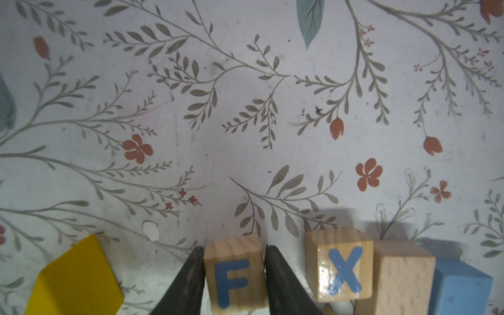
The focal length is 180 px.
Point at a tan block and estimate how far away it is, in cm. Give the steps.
Pixel: (405, 264)
Edge pixels: (373, 276), (431, 285)
Size in the image = sqrt((431 - 373)^2 + (285 - 276)^2) = 59 px
Physical size ≈ 3.1 cm
Depth = focal length * physical size / size in the image = 180 * 3.1 / 59 = 9.5 cm
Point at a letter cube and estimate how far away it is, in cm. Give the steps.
Pixel: (231, 257)
Edge pixels: (207, 279), (263, 270)
Size in the image = sqrt((263 - 207)^2 + (279 - 270)^2) = 57 px
Physical size ≈ 2.8 cm
Depth = focal length * physical size / size in the image = 180 * 2.8 / 57 = 8.8 cm
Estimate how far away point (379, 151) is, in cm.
9.9
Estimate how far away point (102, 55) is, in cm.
8.8
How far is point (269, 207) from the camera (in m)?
0.099
